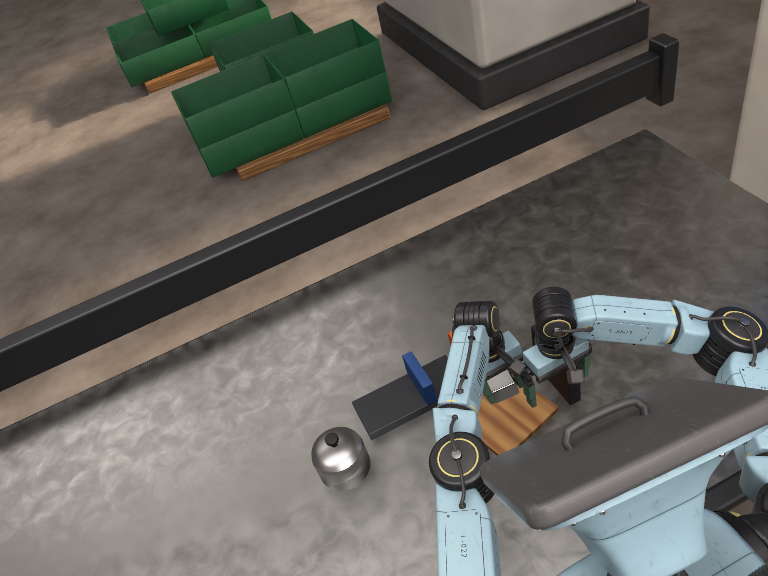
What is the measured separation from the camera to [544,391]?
156.9 centimetres

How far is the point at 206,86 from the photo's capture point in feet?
13.37

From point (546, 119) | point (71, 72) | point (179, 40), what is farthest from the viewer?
point (71, 72)

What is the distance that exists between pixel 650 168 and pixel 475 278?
2.197 ft

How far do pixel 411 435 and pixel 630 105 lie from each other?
2.90 m

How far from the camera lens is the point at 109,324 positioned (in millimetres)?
1890

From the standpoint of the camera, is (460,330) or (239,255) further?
(239,255)

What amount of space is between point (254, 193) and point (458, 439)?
3111mm

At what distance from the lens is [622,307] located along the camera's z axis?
1.13 meters

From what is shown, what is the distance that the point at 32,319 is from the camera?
11.597ft

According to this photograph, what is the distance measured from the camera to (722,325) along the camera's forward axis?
3.640 ft

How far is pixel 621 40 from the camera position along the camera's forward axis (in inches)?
162.93

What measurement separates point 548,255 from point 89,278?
2.74 m

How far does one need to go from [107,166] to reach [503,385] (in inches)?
154.48

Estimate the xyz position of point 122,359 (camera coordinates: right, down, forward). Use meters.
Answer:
(-1.228, 0.336, 3.178)

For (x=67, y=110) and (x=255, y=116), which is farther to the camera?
(x=67, y=110)

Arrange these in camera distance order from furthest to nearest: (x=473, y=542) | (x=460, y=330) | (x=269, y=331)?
1. (x=269, y=331)
2. (x=460, y=330)
3. (x=473, y=542)

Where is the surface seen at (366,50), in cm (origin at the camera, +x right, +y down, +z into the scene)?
(-10.1, -137.5, 391.6)

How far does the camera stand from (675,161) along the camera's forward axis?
6.714 feet

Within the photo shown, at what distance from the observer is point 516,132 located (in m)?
2.09

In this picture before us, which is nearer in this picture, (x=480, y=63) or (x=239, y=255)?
(x=239, y=255)

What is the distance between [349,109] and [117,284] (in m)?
1.68

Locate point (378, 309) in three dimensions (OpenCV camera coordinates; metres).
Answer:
(-0.015, 0.059, 1.869)
